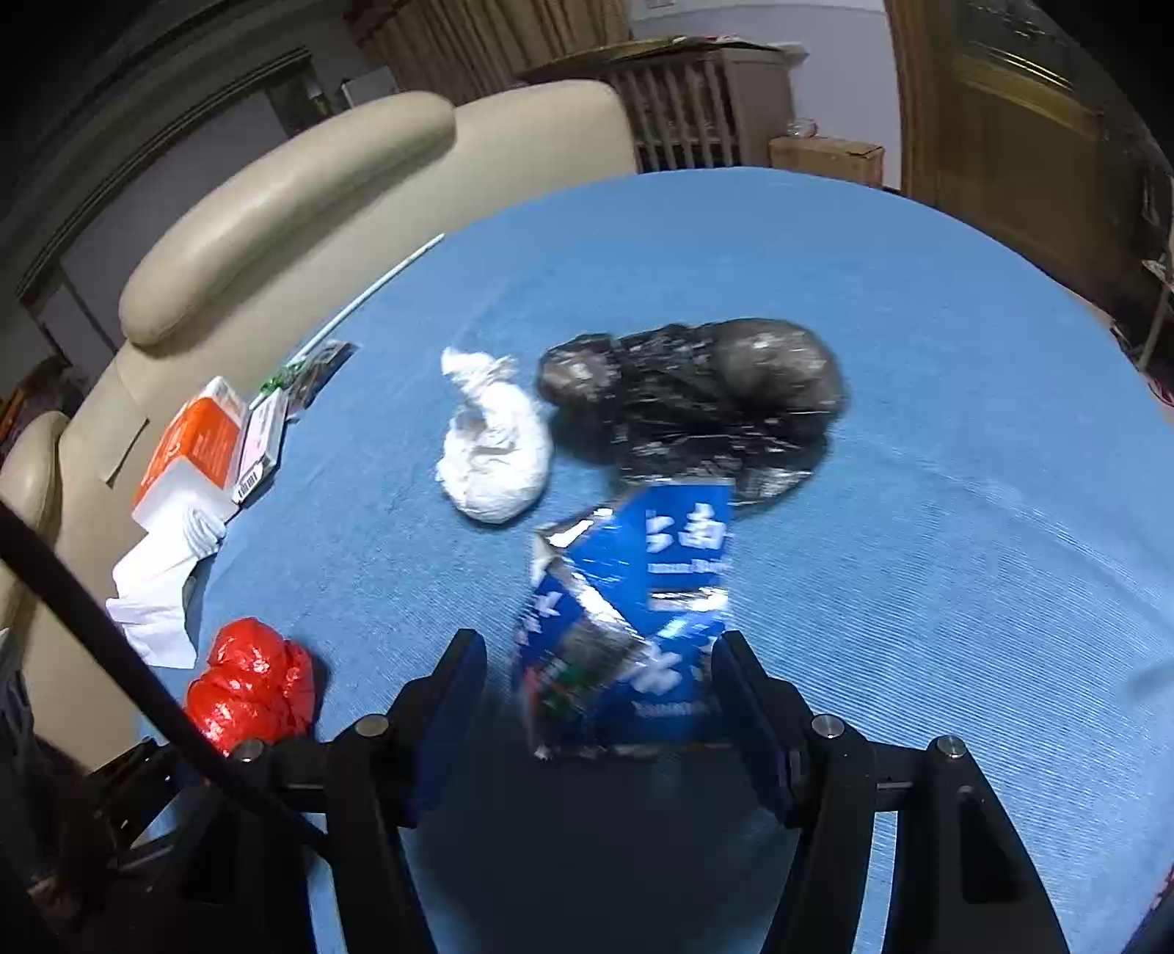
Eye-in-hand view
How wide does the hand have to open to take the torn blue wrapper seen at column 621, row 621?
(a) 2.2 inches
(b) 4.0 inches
a
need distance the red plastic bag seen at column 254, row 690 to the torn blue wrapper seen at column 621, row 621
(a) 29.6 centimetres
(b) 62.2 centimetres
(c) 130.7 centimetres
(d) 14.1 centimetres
d
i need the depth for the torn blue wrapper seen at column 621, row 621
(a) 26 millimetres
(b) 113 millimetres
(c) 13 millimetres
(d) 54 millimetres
b
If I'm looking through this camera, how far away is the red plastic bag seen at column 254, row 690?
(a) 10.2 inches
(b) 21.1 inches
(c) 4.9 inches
c
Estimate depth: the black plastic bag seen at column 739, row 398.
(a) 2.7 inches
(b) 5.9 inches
b
